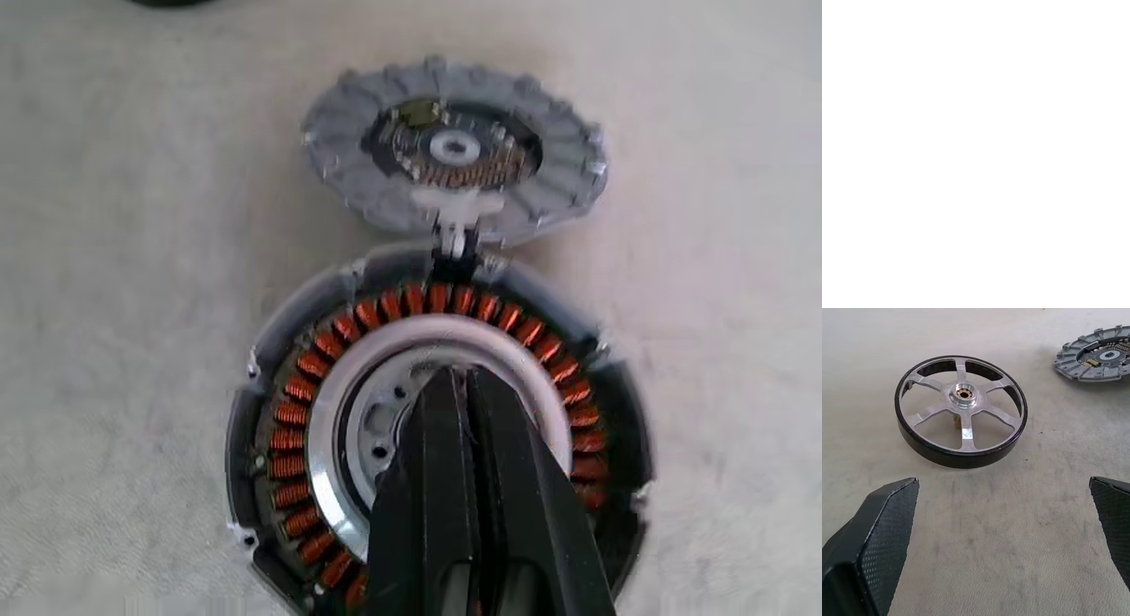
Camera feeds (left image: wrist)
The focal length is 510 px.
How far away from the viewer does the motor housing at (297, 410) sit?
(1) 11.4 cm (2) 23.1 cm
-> 1
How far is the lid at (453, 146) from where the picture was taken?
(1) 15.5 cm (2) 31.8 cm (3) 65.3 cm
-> 1
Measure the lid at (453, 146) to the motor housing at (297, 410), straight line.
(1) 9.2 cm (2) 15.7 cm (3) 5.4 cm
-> 1
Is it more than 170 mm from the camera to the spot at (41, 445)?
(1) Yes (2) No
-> 2
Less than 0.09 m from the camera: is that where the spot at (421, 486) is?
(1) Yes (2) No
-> 1
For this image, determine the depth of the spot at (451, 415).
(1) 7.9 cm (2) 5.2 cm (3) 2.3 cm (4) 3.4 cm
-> 1
